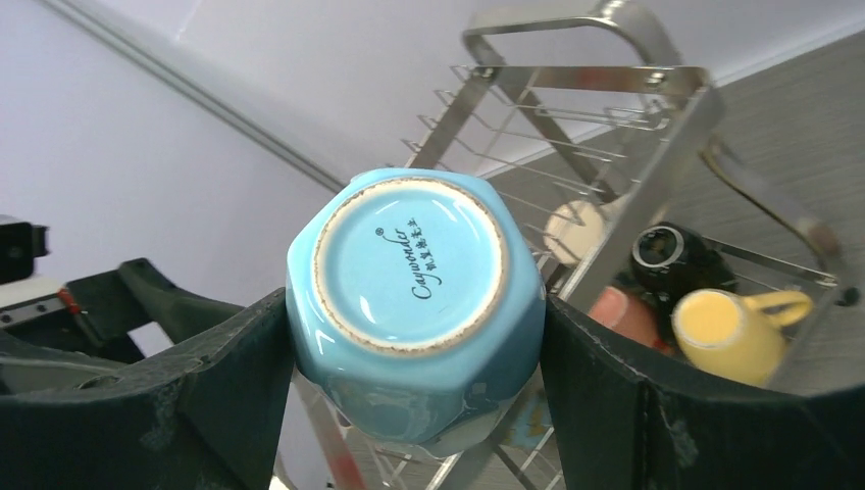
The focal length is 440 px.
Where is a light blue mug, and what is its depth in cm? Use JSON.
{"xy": [415, 298], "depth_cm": 10.1}
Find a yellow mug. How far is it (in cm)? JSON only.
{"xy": [730, 339], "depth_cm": 37.5}
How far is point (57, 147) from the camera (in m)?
0.714
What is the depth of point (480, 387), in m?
0.103
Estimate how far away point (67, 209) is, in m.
0.706
